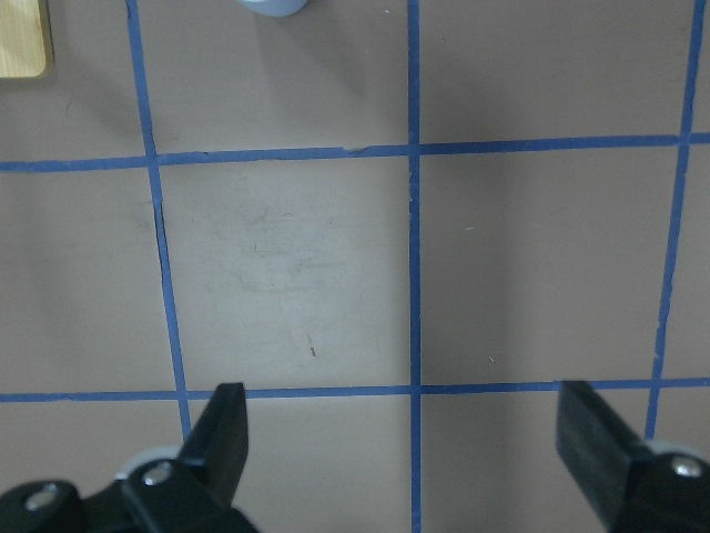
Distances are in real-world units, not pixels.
the spot at pixel <560, 56>–the spot at pixel <31, 450> distance: 651 millimetres.
farthest of the spot at pixel <31, 450> and the spot at pixel <307, 42>: The spot at pixel <31, 450>.
the spot at pixel <374, 26> distance from the spot at pixel <307, 42>: 58 millimetres.
depth reading for the spot at pixel <614, 150>: 461 millimetres.
the spot at pixel <164, 143> to the spot at pixel <614, 150> straight line: 401 millimetres.
the spot at pixel <560, 56> depth value: 442 millimetres.
